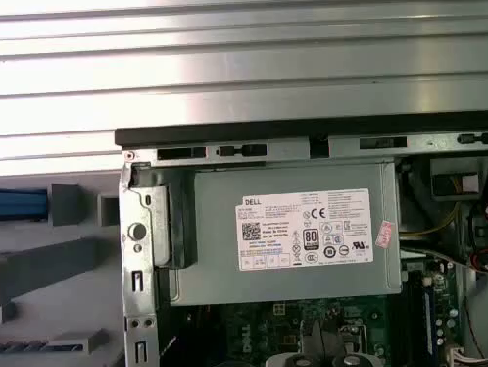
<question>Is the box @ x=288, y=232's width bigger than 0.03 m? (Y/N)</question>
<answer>Y.</answer>
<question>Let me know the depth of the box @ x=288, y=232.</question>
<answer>I'd say 22.2 cm.</answer>
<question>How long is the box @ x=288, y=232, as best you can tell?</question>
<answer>It comes to about 11.4 cm.</answer>
